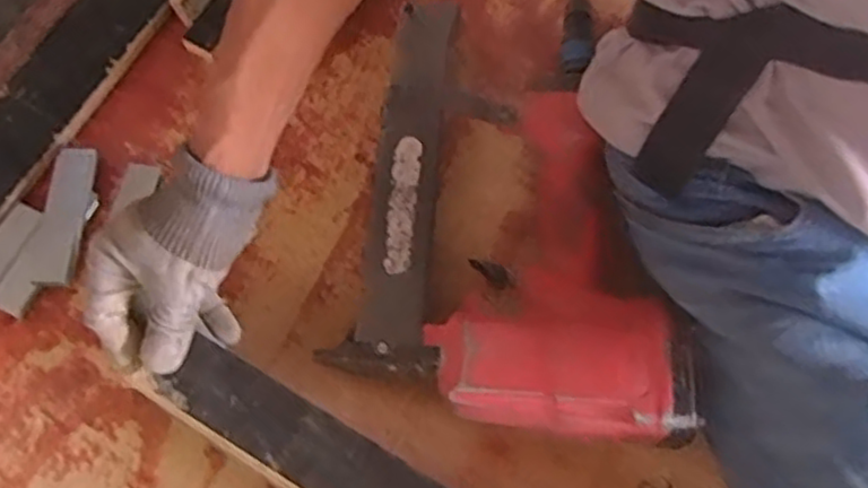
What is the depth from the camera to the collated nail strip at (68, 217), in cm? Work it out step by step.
Edges: (84, 147), (48, 285)
Real size across the line of sight ≈ 10.6 cm
Apparent size = √((84 − 48)² + (285 − 147)²) = 143 px
Focal length ≈ 770 px
Distance = focal length × real size / apparent size = 770 × 10.6 / 143 = 57.1 cm
